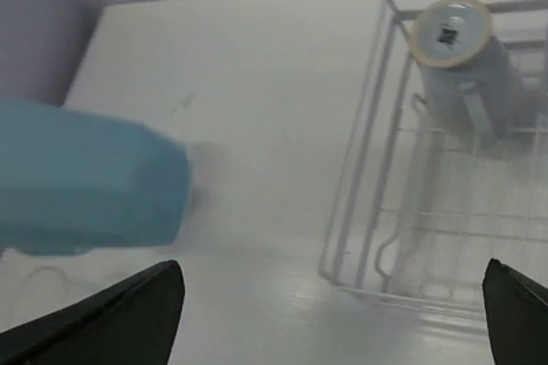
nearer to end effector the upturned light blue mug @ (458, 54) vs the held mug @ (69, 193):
the held mug
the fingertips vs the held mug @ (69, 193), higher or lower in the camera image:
lower
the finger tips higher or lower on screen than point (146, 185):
lower
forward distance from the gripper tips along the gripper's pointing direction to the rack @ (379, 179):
297 mm
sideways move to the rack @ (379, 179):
34 mm to the right
